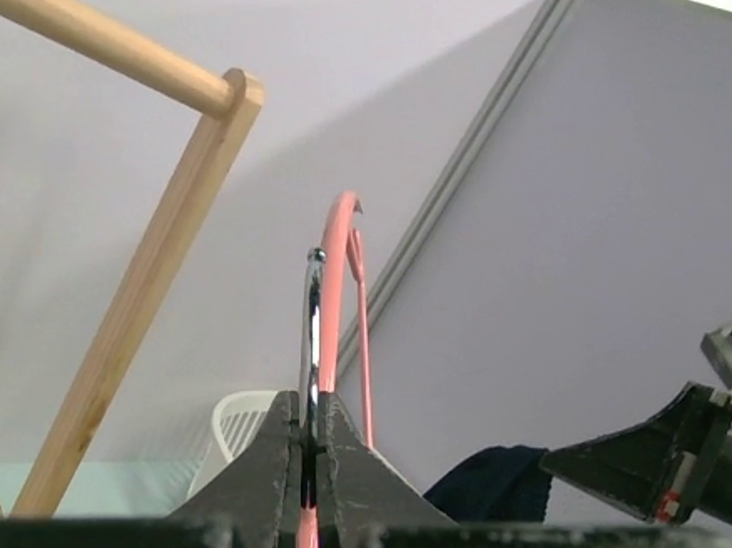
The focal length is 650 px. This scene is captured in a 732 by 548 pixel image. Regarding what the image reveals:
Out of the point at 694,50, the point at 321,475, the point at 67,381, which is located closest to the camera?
the point at 321,475

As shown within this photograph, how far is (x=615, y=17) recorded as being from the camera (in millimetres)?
973

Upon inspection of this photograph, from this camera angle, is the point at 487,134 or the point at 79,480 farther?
the point at 487,134

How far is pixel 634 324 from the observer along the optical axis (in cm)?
87.0

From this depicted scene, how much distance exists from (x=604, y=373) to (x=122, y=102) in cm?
67.8

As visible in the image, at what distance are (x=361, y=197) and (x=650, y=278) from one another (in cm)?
40.6

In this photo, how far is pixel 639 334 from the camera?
864mm

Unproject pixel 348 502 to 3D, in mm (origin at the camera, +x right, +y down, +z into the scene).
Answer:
(-2, 30, 82)

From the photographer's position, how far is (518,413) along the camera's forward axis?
939mm

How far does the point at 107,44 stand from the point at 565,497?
77.8cm

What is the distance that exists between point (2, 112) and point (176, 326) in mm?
361

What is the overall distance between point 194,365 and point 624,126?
0.686 metres

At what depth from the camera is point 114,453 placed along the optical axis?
3.015 ft

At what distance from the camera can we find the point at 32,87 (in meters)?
0.609

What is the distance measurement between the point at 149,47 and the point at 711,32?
30.09 inches

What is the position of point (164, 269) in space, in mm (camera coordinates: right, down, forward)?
(-151, -3, 481)

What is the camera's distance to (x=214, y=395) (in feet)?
3.253

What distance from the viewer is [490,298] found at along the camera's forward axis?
39.45 inches

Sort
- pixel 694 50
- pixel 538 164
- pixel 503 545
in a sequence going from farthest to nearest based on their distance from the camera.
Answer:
pixel 538 164, pixel 694 50, pixel 503 545

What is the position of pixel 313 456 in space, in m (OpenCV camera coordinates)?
(-0.008, 0.029, 0.102)

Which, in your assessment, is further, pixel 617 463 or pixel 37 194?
pixel 37 194

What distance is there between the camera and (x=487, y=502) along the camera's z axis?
1.602ft
